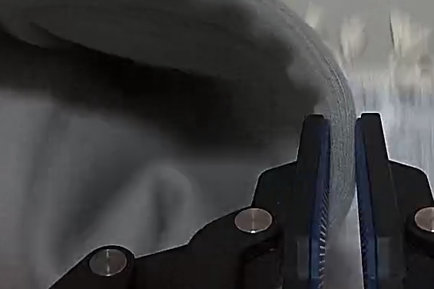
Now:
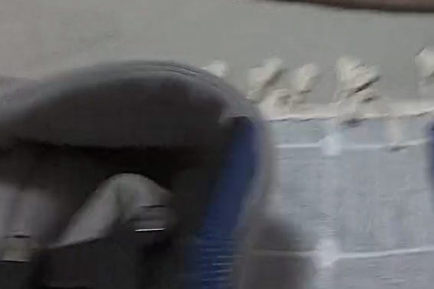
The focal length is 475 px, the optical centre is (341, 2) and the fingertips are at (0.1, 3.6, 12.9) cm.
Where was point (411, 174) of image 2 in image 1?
out of view
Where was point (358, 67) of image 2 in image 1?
[411, 27]
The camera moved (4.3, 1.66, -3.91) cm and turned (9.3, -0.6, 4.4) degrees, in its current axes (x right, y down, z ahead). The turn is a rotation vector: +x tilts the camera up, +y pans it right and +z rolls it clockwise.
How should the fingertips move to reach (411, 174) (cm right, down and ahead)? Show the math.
In image 1: out of view, so can't triangulate
Depth: about 27.6 cm
Right of the camera: about 4.3 cm
Down from the camera: about 10.6 cm
Offset = (right, down, depth) - fingertips = (4.3, 10.6, 27.6) - (0.1, 3.6, 12.9) = (4.2, 7.0, 14.7) cm
Between the fingers? no
